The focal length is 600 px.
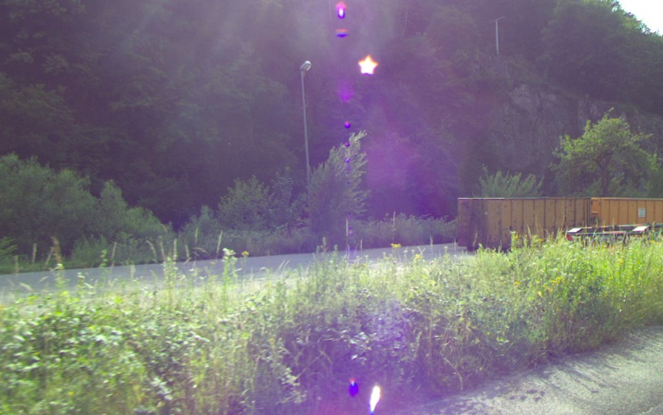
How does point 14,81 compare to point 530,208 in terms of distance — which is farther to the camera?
point 14,81

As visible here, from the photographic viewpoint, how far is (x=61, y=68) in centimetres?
7601

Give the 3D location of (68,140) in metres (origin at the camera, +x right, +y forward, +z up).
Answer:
(-32.16, 74.70, 7.89)

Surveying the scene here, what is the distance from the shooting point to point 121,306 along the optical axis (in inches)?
474

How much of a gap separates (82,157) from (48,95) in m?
10.8

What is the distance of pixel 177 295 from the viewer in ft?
45.5

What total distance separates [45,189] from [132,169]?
5302 centimetres

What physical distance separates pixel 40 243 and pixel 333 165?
14.7 metres

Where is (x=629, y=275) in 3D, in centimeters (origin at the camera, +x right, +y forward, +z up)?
(377, 756, -83)

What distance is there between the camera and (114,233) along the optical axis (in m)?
31.4

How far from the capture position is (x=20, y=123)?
6354cm

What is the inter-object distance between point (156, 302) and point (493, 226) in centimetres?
1656

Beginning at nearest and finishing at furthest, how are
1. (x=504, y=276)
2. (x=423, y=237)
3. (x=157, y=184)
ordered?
(x=504, y=276) < (x=423, y=237) < (x=157, y=184)

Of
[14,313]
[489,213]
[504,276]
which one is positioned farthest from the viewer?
[489,213]

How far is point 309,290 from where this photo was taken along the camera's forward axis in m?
13.2

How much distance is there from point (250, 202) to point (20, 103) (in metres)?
39.0

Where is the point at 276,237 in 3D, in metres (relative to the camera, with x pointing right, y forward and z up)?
(-2.54, 28.26, -1.32)

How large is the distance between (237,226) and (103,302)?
17.9 metres

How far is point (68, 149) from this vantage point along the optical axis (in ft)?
260

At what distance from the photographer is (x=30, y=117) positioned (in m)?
62.9

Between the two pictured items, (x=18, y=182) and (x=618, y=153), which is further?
(x=618, y=153)

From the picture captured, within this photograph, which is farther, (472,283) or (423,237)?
(423,237)

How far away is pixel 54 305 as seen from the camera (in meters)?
13.1
